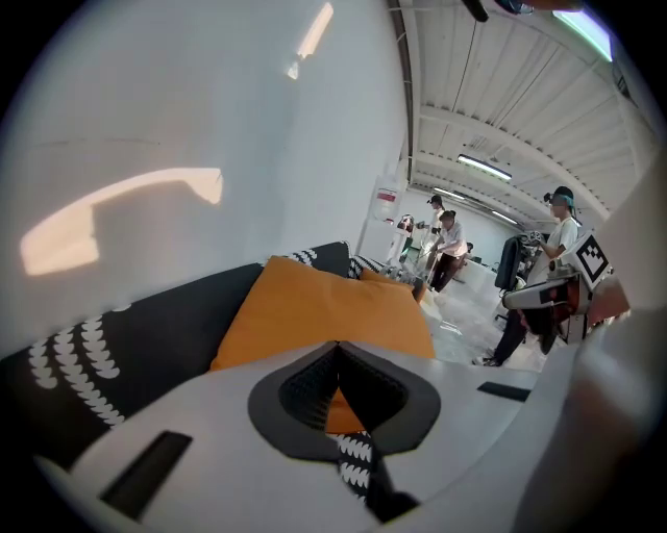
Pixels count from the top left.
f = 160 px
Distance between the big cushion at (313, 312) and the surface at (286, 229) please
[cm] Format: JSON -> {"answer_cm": 35.1}
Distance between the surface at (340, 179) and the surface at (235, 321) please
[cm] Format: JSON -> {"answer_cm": 79.4}
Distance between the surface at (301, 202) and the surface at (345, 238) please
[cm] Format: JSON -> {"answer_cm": 65.5}
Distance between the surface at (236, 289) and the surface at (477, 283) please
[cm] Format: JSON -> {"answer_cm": 496.2}
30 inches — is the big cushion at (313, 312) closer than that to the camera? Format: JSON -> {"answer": true}
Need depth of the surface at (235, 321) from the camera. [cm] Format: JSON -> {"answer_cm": 29.6}
